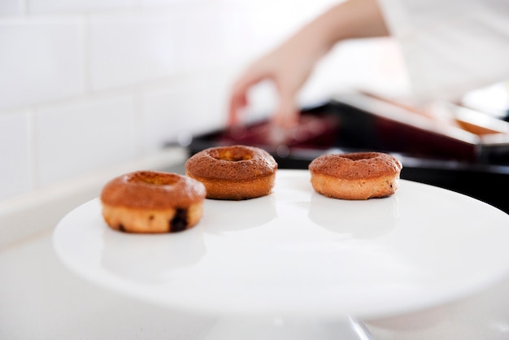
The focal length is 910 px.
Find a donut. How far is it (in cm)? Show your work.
Pixel: (152, 202)
Opposite edges: (101, 202), (202, 202)
Apparent size = 202 - 101 = 101 px
Actual size ≈ 7.4 cm
Depth = focal length · actual size / apparent size = 910 · 7.4 / 101 = 66.7 cm
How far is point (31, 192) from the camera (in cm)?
94.8
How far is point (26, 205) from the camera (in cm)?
91.4
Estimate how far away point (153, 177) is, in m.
0.704
